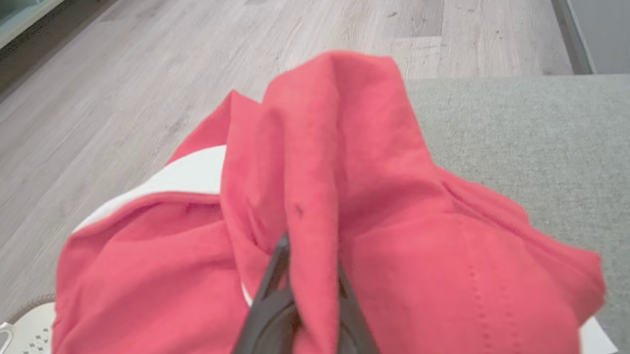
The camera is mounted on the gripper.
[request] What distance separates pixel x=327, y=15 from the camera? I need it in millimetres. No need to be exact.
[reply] 1294 mm.
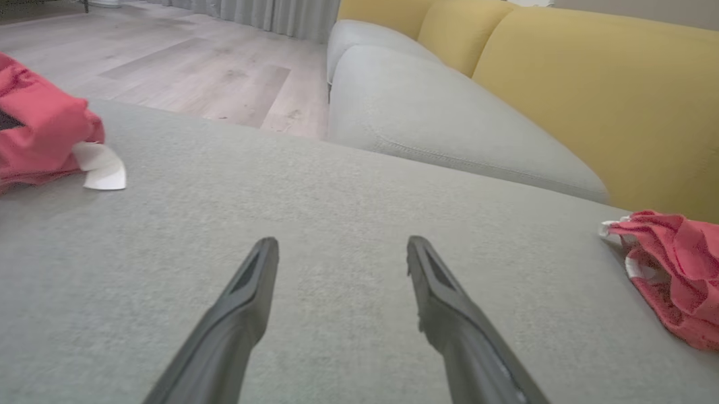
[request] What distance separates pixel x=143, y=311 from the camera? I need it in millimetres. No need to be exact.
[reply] 156 mm.
